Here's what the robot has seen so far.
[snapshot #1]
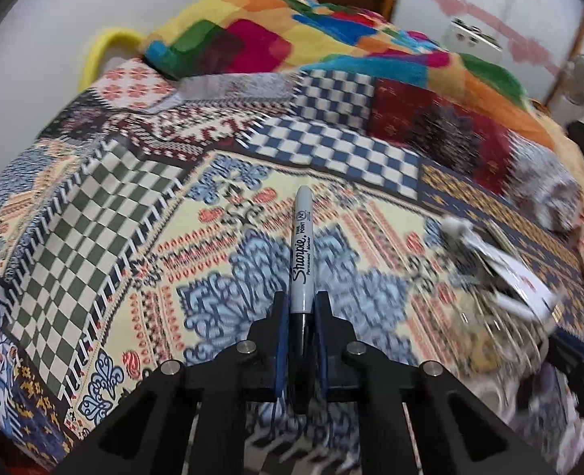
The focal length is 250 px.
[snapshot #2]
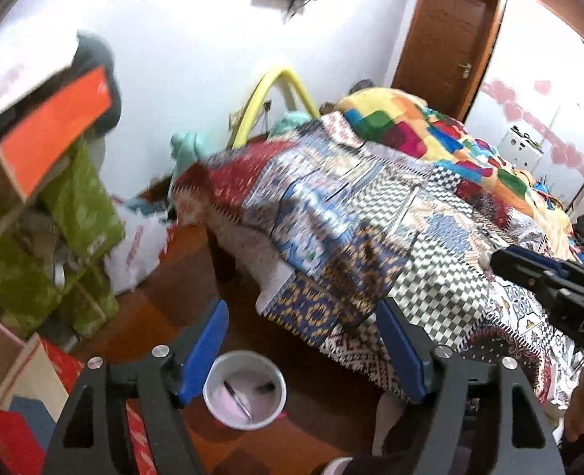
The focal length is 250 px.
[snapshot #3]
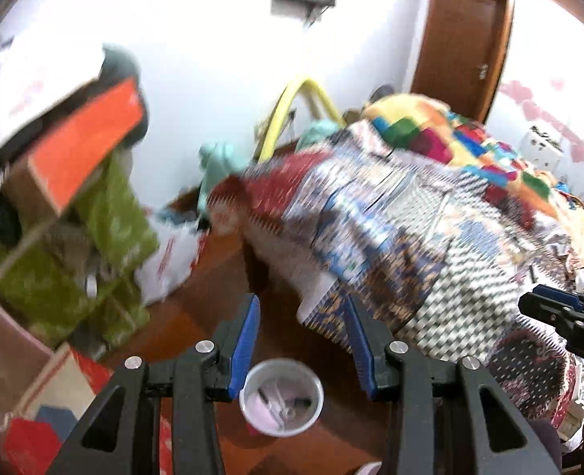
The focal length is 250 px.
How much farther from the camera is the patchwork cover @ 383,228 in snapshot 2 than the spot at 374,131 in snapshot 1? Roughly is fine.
169 mm.
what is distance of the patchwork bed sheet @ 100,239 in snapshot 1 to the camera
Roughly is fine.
144 mm.
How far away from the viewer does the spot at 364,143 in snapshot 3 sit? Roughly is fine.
764 mm.
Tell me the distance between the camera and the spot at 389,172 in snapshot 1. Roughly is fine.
184 mm.
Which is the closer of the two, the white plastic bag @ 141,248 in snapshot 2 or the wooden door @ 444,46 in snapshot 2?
The white plastic bag.
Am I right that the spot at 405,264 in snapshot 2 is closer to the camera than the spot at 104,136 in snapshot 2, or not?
Yes.
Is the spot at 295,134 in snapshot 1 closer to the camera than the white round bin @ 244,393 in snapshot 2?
Yes.
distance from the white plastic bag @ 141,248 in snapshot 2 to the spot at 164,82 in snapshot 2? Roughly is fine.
649 mm.
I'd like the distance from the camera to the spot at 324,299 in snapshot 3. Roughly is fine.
417 mm.
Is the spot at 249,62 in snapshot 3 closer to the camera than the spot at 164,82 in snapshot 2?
No.
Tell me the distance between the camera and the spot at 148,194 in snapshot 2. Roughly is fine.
1001 mm.
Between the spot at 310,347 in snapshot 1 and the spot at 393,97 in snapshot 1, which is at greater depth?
The spot at 393,97 in snapshot 1.
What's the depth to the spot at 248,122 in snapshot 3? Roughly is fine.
1142 mm.
